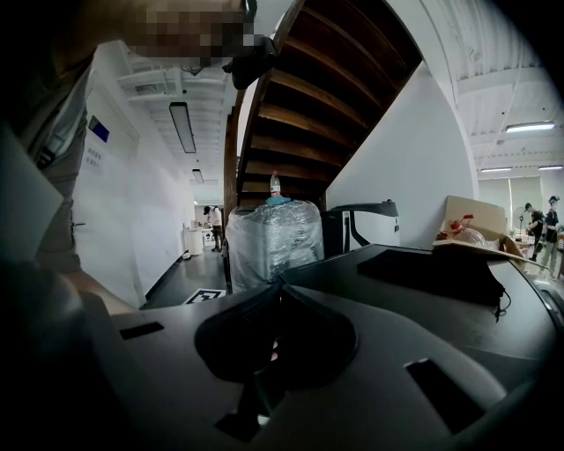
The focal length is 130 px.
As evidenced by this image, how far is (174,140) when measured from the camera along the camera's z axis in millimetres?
1936

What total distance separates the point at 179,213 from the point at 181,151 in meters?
1.748

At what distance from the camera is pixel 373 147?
1196mm

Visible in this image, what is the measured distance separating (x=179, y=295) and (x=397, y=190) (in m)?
2.894

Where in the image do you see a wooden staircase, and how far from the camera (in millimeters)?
(308, 105), 894 millimeters

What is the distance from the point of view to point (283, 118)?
92.5 cm

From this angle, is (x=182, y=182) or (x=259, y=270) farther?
(x=182, y=182)

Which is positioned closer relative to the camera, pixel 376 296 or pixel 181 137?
pixel 376 296

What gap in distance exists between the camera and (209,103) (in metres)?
1.334

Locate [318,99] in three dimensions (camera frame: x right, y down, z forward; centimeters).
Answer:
(27.0, -93.9, 81.5)

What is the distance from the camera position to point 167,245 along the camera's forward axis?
231.8 centimetres

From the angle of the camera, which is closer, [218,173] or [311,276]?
[311,276]

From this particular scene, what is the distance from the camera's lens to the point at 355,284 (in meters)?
0.250

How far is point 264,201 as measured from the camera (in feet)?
5.865

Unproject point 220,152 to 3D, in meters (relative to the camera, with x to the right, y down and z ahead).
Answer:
(-1.471, -1.561, 2.774)

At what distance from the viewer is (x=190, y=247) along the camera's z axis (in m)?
3.394

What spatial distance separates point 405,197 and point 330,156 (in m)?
0.933

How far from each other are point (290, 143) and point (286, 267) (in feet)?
3.731
